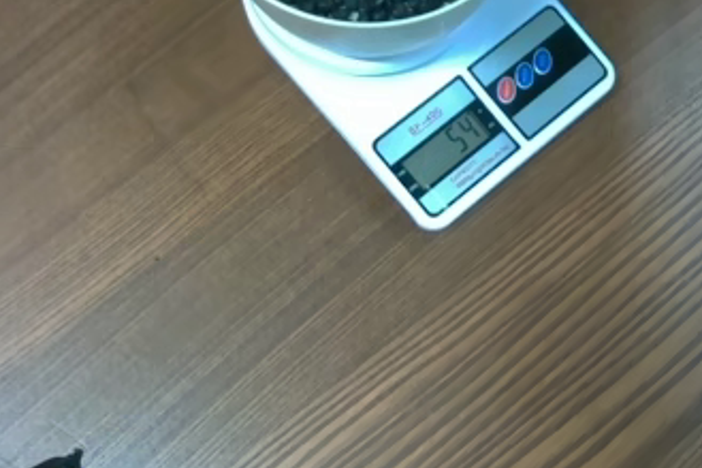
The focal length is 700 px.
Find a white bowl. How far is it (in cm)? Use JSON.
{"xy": [363, 41], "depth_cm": 34.0}
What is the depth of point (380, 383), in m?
0.38
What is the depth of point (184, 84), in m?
0.41
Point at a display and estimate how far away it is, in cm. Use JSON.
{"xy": [461, 135], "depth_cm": 39.5}
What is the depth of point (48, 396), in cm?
37.5
